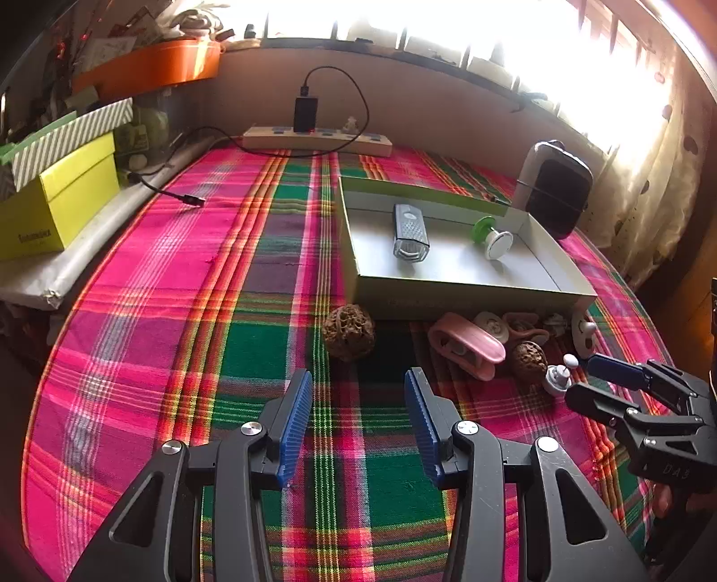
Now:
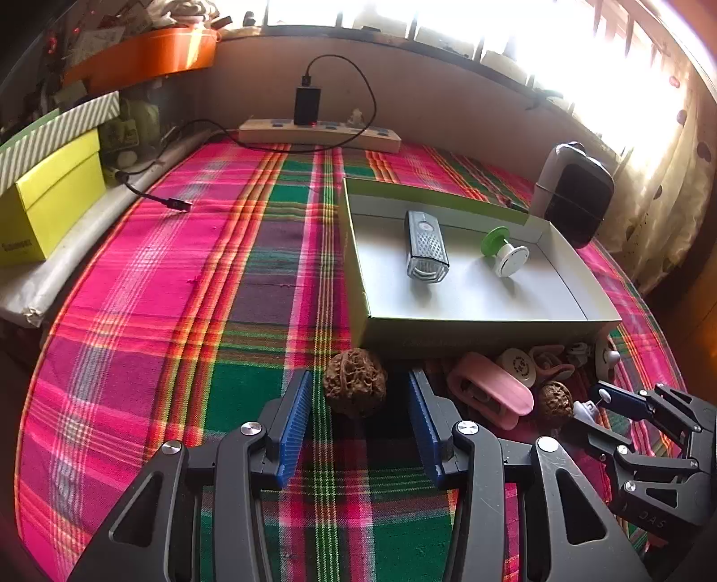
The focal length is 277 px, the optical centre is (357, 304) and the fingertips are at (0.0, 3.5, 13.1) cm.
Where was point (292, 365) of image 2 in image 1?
[296, 324]
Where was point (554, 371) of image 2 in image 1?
[527, 333]
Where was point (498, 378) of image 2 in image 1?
[473, 333]
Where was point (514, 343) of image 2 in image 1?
[488, 308]
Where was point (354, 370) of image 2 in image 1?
[347, 317]
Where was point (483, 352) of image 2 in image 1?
[460, 313]
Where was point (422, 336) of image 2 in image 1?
[404, 297]
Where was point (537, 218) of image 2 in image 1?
[516, 210]
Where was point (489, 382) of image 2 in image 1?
[465, 335]
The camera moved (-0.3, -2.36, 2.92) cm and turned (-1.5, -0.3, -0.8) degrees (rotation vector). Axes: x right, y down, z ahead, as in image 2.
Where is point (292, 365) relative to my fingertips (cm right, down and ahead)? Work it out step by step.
In image 1: (296, 324)
Lens distortion: small
With the camera's turn undone = (296, 324) rotated by (1.5, 0.3, 0.8) degrees = (297, 316)
Parallax in y = 316 - 365 = -49 px
Pixels from centre = 316 - 304 = 12 px
Depth = (focal length * move down - pixels from centre * move ahead) / parallax = (277 * (-2.36) - 12 * 2.92) / (-49) = (-653.72 - 35.04) / (-49) = -688.76 / (-49) = 14.1 cm
Right of the camera ≈ -3.5 cm
Down from the camera ≈ 3.3 cm
From the fingertips = (right, down, depth) - fingertips = (-3.5, 3.3, 14.1) - (0.0, 3.5, 13.1) = (-3.5, -0.2, 1.0) cm
Between the fingers? maybe
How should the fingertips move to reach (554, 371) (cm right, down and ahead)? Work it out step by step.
In image 1: (527, 333)
Lens distortion: too large to triangulate
Depth ≈ 13.6 cm
Right of the camera ≈ 12.2 cm
Down from the camera ≈ 4.2 cm
From the fingertips = (right, down, depth) - fingertips = (12.2, 4.2, 13.6) - (0.0, 3.5, 13.1) = (12.2, 0.7, 0.5) cm
Between the fingers? no
